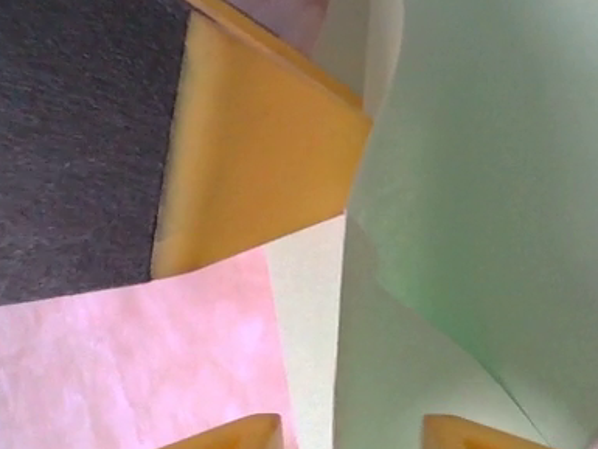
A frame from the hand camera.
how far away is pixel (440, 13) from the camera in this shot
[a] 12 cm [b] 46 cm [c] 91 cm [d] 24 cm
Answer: [a] 12 cm
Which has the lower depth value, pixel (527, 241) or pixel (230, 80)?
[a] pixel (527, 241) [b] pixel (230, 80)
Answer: [b] pixel (230, 80)
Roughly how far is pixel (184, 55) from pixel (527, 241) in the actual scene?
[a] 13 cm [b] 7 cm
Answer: [b] 7 cm
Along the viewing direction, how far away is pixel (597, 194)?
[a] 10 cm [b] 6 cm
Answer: [a] 10 cm
